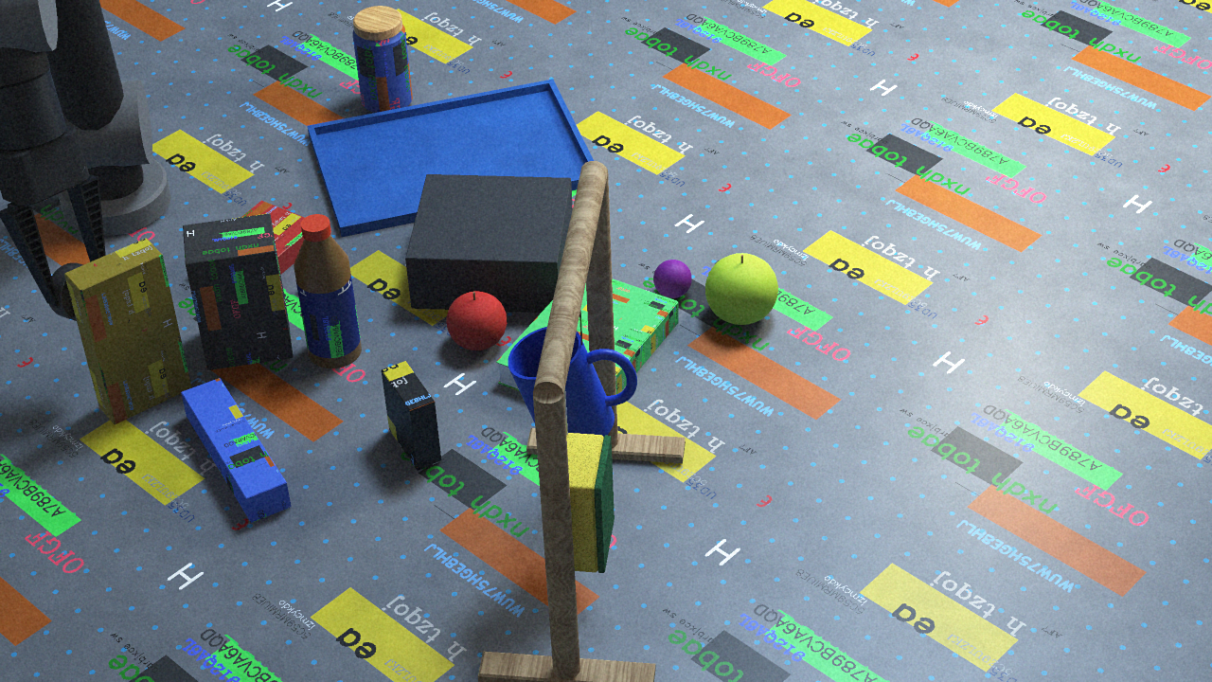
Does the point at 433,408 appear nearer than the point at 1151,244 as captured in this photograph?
Yes

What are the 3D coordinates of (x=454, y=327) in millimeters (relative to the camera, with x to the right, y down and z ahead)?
(-161, -15, 2213)

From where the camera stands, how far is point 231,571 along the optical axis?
201.0 centimetres

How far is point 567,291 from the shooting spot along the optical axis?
5.721 ft

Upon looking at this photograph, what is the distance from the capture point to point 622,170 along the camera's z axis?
248.5cm

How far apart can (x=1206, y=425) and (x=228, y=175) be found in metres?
1.17

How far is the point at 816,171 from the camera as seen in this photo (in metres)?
2.47

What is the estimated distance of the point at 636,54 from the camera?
2.68 meters

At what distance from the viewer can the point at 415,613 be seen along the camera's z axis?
196.2 cm

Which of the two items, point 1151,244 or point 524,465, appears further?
point 1151,244

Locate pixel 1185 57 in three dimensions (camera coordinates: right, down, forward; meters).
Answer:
(0.736, -0.361, 2.632)

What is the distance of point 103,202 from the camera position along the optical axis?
241.1 cm

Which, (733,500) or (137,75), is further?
(137,75)

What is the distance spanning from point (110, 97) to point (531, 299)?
0.53m

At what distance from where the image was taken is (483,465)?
2110 millimetres

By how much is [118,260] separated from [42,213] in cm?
41.5

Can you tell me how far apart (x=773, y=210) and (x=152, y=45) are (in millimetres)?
883

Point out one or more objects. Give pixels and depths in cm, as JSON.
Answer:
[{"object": "jar", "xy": [382, 59], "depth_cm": 252.9}, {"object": "box", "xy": [489, 240], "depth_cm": 227.4}]
